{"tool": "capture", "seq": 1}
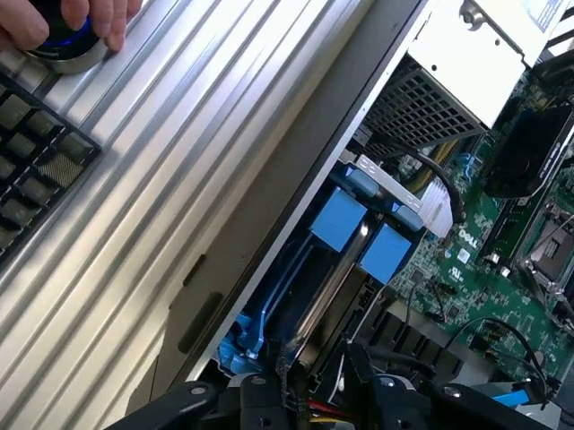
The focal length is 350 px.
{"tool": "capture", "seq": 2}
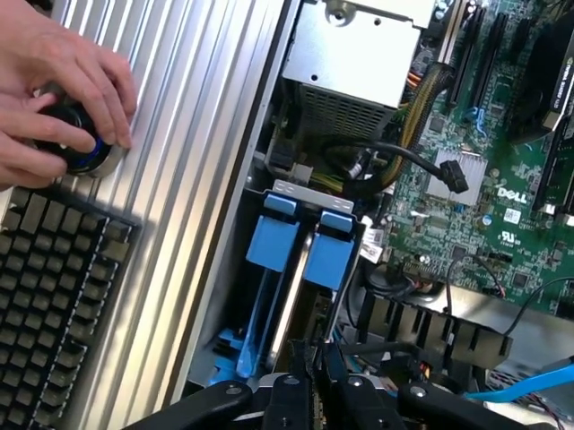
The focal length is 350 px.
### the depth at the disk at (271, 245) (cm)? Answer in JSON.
{"result_cm": 19.1}

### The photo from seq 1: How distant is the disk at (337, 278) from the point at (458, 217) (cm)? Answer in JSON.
{"result_cm": 14.3}

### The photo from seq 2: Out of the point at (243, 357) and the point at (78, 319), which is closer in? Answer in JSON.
{"result": "point at (243, 357)"}

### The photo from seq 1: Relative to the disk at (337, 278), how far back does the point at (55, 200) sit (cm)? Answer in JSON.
{"result_cm": 8.1}

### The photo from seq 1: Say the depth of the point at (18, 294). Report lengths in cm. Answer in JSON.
{"result_cm": 27.4}

